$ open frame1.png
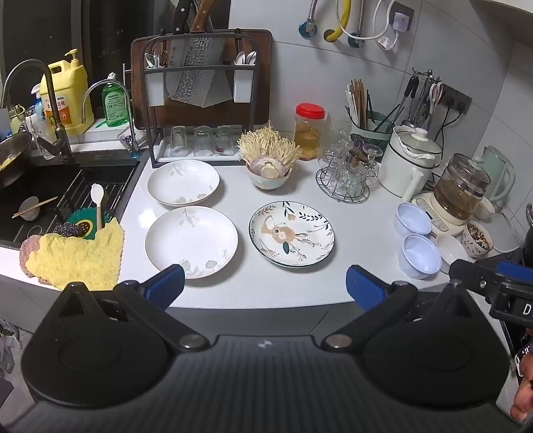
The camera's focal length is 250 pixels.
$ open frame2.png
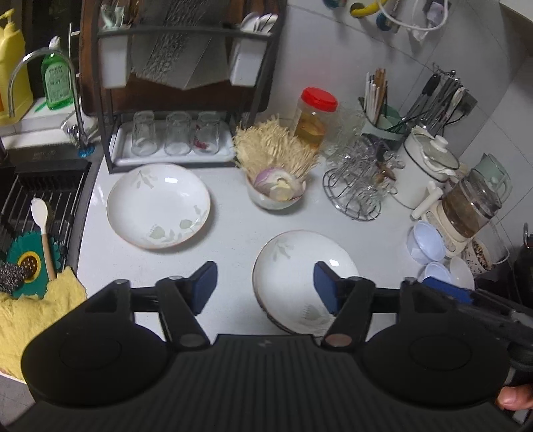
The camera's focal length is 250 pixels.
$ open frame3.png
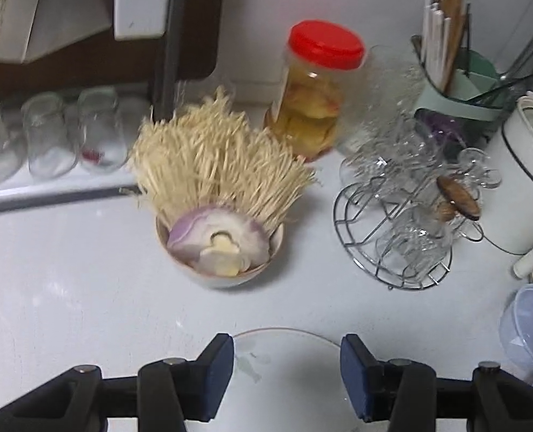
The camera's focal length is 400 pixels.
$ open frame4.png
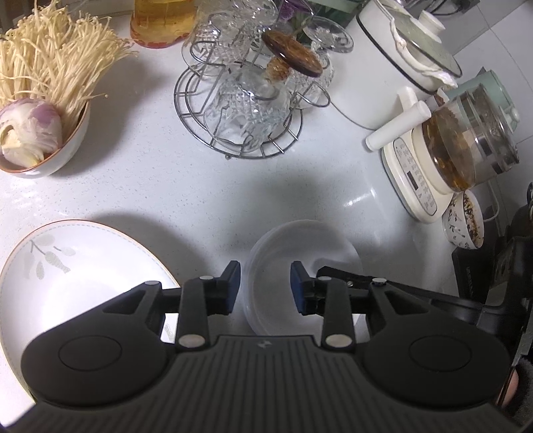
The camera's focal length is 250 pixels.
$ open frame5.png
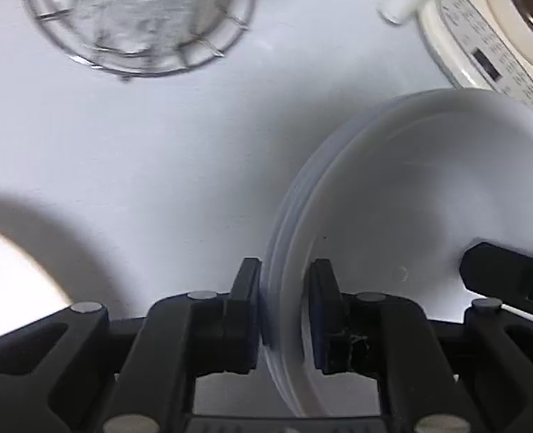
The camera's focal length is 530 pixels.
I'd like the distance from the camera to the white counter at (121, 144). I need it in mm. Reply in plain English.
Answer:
Seen from the camera, the white counter at (121, 144) lies at a depth of 312mm.
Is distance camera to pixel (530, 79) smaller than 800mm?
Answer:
yes
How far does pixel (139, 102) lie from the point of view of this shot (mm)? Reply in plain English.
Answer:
In camera coordinates, pixel (139, 102) has a depth of 322mm.
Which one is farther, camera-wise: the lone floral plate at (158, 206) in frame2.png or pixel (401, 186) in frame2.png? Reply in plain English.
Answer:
Of the lone floral plate at (158, 206) in frame2.png and pixel (401, 186) in frame2.png, the one with the larger depth is pixel (401, 186) in frame2.png.
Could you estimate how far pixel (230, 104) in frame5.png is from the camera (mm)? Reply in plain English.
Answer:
Pixel (230, 104) in frame5.png has a depth from the camera of 344mm.
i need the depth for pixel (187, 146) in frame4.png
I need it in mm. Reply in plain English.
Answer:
The photo places pixel (187, 146) in frame4.png at a depth of 253mm.
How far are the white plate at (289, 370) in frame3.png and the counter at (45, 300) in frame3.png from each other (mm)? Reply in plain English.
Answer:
The distance from the white plate at (289, 370) in frame3.png to the counter at (45, 300) in frame3.png is 241mm.
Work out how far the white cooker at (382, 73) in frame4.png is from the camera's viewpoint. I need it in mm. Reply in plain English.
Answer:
The camera's distance to the white cooker at (382, 73) in frame4.png comes out to 266mm.
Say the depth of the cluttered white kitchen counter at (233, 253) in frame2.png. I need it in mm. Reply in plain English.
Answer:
The depth of the cluttered white kitchen counter at (233, 253) in frame2.png is 413mm.
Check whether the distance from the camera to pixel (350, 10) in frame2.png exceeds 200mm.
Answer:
yes
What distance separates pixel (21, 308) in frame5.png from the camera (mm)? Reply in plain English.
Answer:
Seen from the camera, pixel (21, 308) in frame5.png lies at a depth of 249mm.
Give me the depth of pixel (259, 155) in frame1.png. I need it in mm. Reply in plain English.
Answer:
In camera coordinates, pixel (259, 155) in frame1.png has a depth of 616mm.
